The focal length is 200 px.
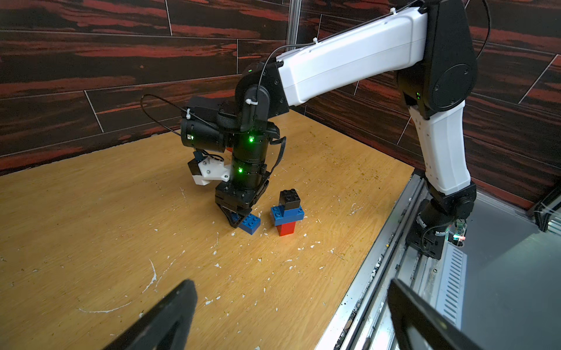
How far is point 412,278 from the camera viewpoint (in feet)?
1.28

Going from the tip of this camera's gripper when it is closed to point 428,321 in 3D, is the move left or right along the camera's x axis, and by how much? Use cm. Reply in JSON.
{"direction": "right", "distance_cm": 4.9}

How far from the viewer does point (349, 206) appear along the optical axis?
0.52 metres

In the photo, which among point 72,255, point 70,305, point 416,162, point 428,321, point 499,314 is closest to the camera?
point 428,321

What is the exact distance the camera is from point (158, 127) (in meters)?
0.63

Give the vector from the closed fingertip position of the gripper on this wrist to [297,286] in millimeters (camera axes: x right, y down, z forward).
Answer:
(19, 132, 253)

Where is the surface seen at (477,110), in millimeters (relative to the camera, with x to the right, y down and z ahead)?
(552, -179, 568)

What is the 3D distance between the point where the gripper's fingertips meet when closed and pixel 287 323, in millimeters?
266

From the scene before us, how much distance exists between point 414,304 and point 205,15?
76.1 cm

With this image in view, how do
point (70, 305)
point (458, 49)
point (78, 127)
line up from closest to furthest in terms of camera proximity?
point (458, 49) < point (70, 305) < point (78, 127)

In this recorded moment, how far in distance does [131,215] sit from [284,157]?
418 millimetres

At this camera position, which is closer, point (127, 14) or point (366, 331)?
point (366, 331)

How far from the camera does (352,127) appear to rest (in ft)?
2.73

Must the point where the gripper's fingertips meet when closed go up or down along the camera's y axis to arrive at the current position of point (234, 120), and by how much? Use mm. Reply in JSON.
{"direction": "up", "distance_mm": 121}

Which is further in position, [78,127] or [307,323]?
[78,127]

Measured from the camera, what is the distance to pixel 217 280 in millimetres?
335

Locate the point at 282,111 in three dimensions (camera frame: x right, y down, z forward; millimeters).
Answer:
(-6, -80, 261)

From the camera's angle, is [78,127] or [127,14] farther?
[78,127]

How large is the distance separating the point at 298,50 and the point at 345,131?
0.66 m

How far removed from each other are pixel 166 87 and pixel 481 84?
90.5cm

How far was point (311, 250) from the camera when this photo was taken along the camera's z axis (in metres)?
0.41

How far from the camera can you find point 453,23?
220 mm

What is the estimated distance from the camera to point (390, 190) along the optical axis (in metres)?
0.59

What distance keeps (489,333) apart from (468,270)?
117 millimetres

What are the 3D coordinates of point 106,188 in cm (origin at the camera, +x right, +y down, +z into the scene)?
(-40.9, 2.5, 44.5)

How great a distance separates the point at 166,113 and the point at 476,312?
887 mm

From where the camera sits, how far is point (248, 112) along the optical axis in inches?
9.63
